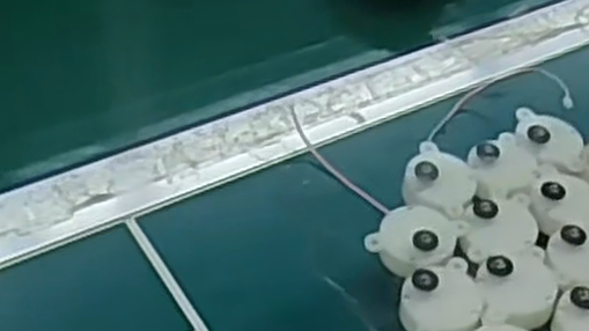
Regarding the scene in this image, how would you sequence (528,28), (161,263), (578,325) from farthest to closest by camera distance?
(528,28), (161,263), (578,325)

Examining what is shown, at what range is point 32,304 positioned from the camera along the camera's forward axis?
1.259ft

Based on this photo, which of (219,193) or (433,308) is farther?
(219,193)

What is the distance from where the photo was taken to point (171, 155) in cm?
44.9

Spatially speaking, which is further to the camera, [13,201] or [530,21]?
[530,21]

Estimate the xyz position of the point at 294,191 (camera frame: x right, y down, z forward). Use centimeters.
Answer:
(0.0, 1.2, 44.0)

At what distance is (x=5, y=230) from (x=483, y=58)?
0.905 feet

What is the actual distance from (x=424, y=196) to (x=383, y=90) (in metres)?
0.101

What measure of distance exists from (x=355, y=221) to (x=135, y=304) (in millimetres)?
108

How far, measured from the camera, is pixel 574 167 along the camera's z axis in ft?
1.404

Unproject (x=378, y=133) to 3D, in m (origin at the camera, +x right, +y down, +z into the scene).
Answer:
(0.044, -0.016, 0.478)

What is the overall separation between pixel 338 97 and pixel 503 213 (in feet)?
0.406

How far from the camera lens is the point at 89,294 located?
0.390 m

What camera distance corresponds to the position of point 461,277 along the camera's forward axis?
377mm

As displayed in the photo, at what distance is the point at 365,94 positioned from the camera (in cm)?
49.2

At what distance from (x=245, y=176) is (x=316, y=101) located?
66mm

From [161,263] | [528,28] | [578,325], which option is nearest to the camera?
[578,325]

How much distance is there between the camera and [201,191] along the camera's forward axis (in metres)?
0.436

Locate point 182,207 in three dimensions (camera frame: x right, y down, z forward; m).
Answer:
(-0.052, 0.020, 0.428)

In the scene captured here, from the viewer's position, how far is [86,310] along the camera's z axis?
384mm

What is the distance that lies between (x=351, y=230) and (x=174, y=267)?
0.082m

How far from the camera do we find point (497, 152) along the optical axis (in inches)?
16.75

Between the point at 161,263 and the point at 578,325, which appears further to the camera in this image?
the point at 161,263
